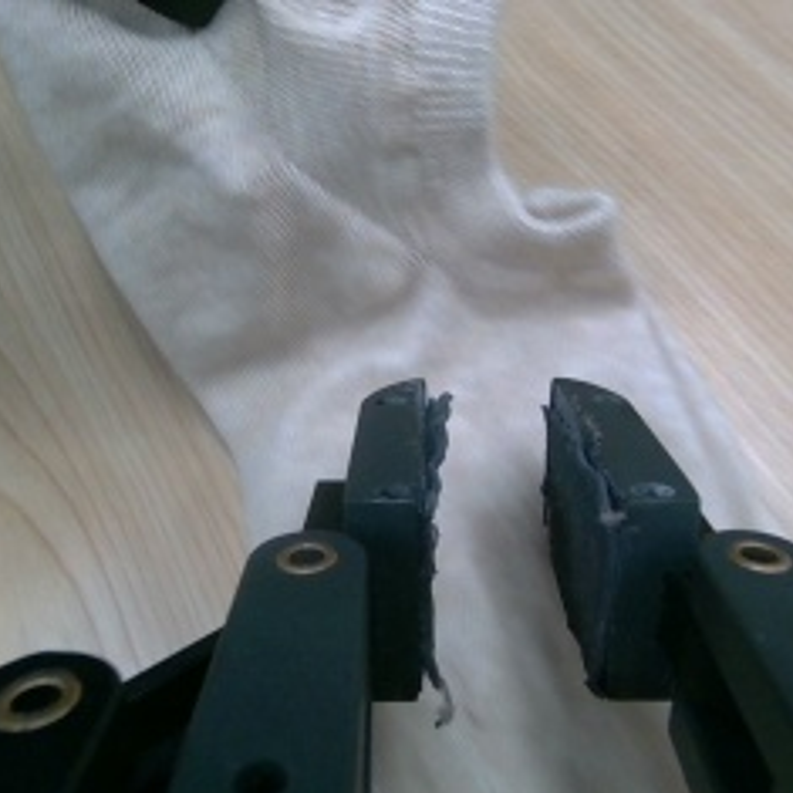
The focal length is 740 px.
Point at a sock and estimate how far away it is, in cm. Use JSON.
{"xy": [342, 254], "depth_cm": 12.1}
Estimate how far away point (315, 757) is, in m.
0.05
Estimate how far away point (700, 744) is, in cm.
6.6
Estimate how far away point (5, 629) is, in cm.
13.8
